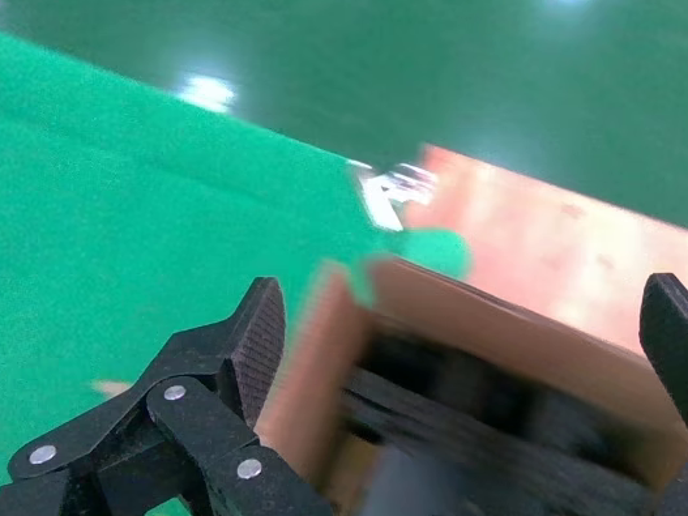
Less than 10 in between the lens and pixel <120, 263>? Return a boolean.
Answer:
false
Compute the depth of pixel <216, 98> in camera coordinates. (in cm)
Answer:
I'd estimate 55.6 cm.
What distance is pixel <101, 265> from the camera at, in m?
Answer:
Roughly 0.535 m.
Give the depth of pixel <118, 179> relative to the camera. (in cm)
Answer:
Roughly 55.1 cm from the viewpoint.
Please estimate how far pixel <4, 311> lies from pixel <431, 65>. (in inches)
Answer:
It comes to 17.2 in.
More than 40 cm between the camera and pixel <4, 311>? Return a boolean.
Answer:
true
